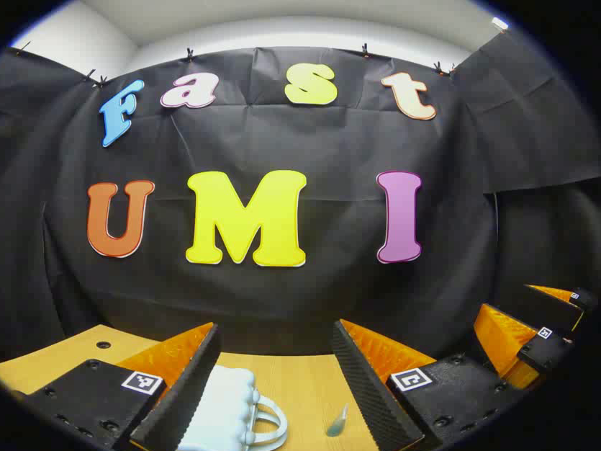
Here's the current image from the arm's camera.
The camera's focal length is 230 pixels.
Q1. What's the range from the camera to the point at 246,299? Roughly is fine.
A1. Approximately 57 cm.

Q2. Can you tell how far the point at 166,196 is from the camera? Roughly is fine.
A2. Depth: 54 cm.

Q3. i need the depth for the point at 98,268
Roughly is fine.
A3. It's 52 cm away.

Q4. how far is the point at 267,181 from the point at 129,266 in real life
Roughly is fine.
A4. Best guess: 50 cm.

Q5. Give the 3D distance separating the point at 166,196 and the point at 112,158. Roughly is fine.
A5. The distance is about 28 cm.

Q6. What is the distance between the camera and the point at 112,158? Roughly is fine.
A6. 51 cm.

